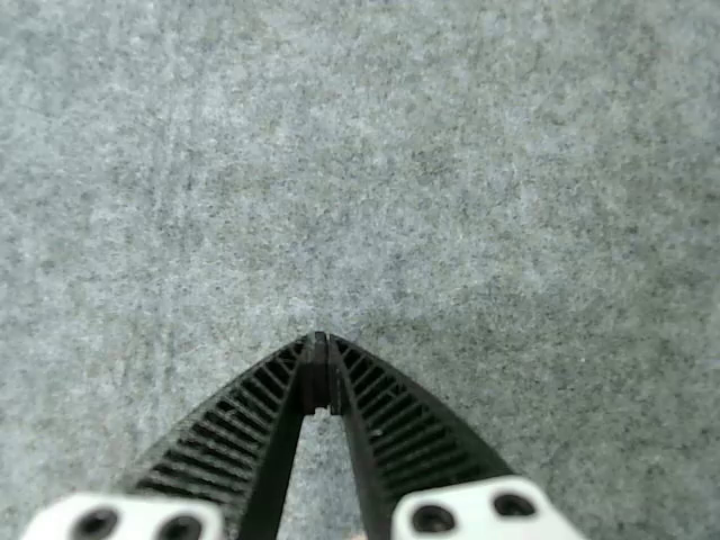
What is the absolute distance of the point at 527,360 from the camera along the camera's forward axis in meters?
0.107

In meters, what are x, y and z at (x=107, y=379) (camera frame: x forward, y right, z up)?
(0.124, -0.058, -0.028)

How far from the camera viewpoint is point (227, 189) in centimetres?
12.1

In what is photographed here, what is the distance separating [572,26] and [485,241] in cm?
4.9

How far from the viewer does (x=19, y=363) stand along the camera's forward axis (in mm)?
128

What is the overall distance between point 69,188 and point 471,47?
0.102 meters

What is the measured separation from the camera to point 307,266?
0.381 ft

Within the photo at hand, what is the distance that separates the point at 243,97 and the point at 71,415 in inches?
3.43

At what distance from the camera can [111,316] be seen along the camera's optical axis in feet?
0.408

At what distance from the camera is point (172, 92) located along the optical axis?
0.408ft

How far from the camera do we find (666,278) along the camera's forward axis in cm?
10.3

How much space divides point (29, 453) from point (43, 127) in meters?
0.081

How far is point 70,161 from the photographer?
5.05 inches

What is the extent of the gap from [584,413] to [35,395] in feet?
0.416

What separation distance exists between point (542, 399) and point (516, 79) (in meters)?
0.068

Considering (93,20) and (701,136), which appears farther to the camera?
(93,20)

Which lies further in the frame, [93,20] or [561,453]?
[93,20]

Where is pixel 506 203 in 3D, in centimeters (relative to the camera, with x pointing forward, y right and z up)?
(11.0, 3.4, 1.3)

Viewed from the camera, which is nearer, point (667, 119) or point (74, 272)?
point (667, 119)

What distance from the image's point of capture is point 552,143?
4.29 inches

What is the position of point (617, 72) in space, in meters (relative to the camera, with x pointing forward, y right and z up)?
(0.108, 0.057, 0.040)
